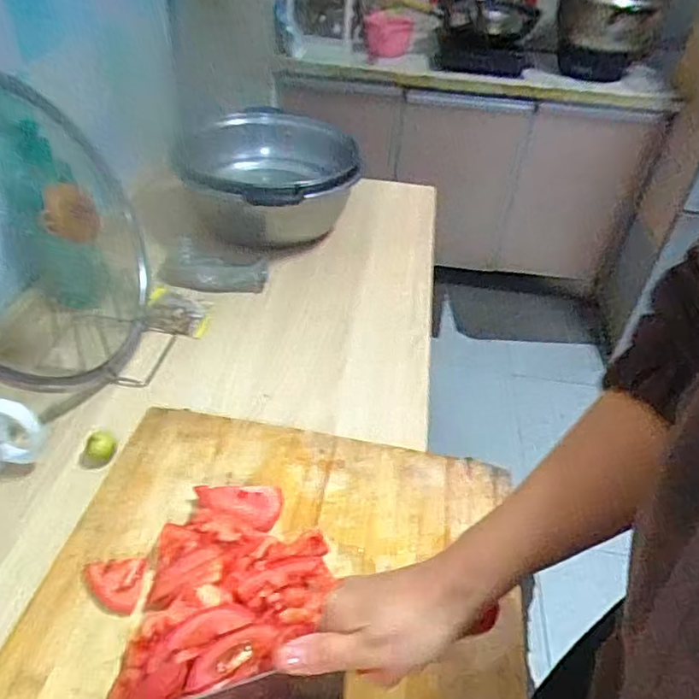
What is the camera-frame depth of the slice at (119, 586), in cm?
44.1
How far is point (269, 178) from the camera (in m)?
0.83
